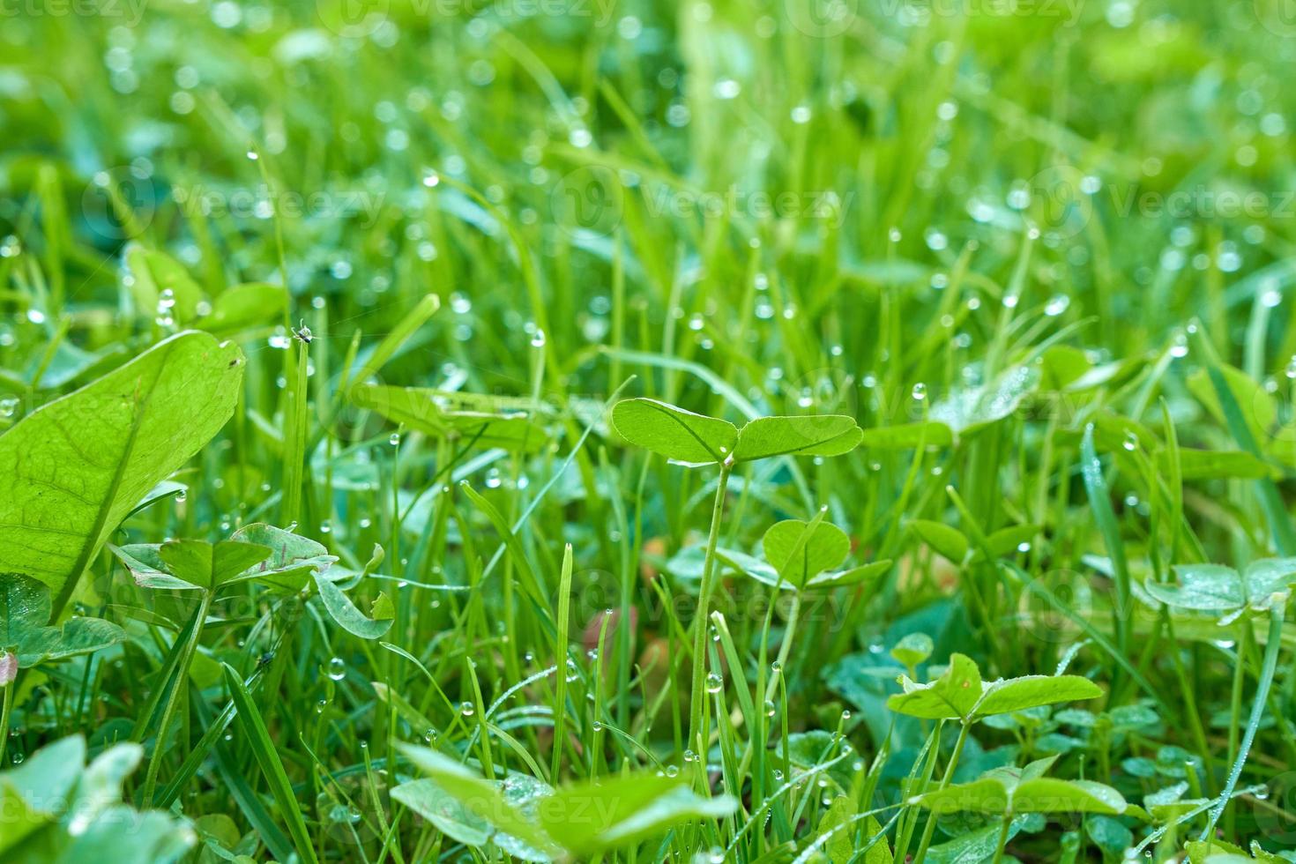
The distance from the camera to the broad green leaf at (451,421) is 10 inches.
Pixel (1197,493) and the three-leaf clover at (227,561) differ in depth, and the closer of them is the three-leaf clover at (227,561).
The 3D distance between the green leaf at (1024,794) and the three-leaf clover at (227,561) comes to 4 inches.
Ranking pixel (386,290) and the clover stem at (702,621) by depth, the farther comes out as pixel (386,290).
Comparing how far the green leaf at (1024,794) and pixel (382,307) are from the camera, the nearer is the green leaf at (1024,794).
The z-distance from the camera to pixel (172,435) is 9 inches.
